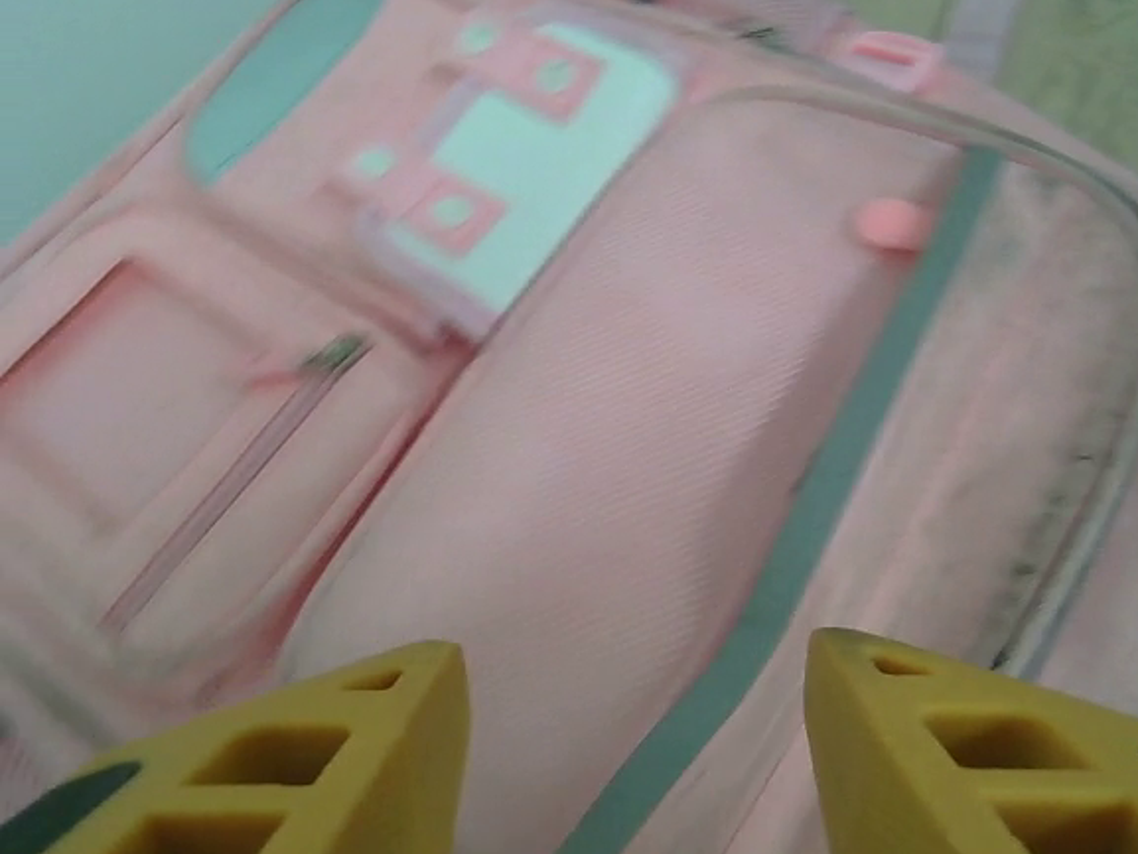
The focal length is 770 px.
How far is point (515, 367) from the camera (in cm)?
21.3
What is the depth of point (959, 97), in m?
0.270
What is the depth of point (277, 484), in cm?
21.9
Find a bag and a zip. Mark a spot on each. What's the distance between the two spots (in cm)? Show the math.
Bag: pixel (541, 320), depth ≈ 21.9 cm
Zip: pixel (322, 369), depth ≈ 23.5 cm
Offset in the image plane ≈ 7.0 cm
Depth offset = 23.5 - 21.9 = 1.6 cm
Total distance = sqrt(offset in the image plane^2 + depth offset^2) = sqrt(7.0^2 + 1.6^2) = 7.2 cm
